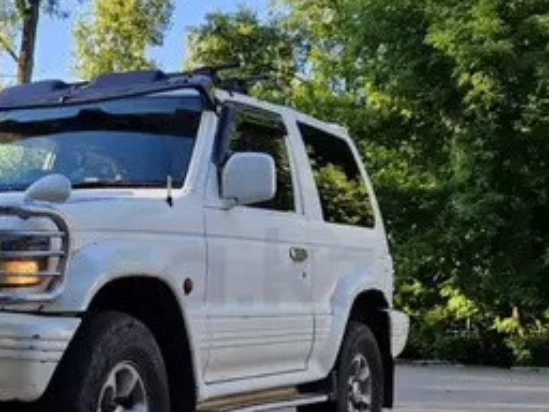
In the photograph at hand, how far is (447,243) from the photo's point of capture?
2220 cm

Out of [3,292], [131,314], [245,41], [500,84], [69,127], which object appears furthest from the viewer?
[245,41]

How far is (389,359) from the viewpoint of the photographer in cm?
786

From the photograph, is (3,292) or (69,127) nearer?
(3,292)

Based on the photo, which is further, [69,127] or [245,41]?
[245,41]

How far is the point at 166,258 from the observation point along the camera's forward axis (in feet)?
16.5

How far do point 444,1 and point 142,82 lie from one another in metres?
17.3

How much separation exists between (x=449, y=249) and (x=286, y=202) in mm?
16131

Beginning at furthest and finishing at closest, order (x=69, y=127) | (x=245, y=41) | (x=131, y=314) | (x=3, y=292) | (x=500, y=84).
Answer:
1. (x=245, y=41)
2. (x=500, y=84)
3. (x=69, y=127)
4. (x=131, y=314)
5. (x=3, y=292)

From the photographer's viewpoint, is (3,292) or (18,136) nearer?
(3,292)

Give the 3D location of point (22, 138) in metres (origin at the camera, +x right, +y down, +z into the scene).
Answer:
(-1.41, -0.38, 5.94)

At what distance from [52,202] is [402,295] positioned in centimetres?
1956

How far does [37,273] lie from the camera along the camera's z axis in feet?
13.9

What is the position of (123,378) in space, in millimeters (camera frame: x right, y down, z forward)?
(-677, 774, 4746)

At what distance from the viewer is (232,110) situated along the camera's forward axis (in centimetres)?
612

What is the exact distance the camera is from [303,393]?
6573 millimetres

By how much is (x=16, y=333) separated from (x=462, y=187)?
18.1m

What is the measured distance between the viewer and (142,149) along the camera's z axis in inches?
225

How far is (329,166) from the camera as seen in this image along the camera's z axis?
7423 millimetres

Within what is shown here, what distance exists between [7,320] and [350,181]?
4004 mm

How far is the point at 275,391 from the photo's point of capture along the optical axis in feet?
20.2

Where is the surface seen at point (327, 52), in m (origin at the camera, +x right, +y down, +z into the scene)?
(1.33, -4.05, 29.37)

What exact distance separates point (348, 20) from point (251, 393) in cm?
1903
